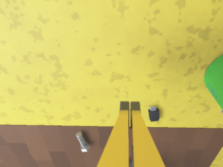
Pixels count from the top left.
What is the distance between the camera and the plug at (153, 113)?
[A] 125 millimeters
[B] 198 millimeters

[B] 198 millimeters

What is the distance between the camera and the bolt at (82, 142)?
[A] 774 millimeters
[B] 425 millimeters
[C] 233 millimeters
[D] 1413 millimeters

[C] 233 millimeters

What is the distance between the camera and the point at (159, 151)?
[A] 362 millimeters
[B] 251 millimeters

[B] 251 millimeters

